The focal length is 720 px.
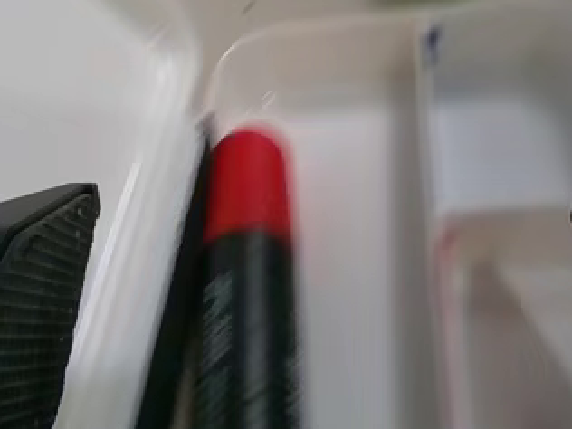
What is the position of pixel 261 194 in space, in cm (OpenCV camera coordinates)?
(-0.5, -0.4, 13.6)

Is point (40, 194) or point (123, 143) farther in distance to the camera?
point (123, 143)

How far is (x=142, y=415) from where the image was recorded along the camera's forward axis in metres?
0.11

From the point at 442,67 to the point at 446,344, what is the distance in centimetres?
7.9

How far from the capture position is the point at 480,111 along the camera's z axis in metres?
0.16

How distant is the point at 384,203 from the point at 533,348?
4.4cm

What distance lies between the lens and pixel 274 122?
6.93 inches

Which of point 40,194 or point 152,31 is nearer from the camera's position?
point 40,194

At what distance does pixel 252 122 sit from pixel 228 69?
0.01 m

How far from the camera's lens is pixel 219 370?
4.49 inches

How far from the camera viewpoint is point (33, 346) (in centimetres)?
8.1

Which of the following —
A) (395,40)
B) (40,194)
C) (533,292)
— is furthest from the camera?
(395,40)

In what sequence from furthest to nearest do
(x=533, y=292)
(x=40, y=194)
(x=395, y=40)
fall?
(x=395, y=40)
(x=533, y=292)
(x=40, y=194)

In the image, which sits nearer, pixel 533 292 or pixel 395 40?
pixel 533 292

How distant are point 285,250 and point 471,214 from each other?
4.1 centimetres

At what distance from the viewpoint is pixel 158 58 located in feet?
0.53

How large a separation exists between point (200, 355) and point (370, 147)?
67mm

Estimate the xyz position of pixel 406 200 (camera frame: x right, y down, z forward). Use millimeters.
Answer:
(25, -3, 151)

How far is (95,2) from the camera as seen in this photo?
0.15 metres

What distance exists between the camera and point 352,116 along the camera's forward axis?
0.563 feet

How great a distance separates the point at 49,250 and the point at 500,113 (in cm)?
10.9

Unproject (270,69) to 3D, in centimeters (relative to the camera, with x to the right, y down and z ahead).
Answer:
(-0.4, -3.7, 18.1)

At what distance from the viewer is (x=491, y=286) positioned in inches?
5.21
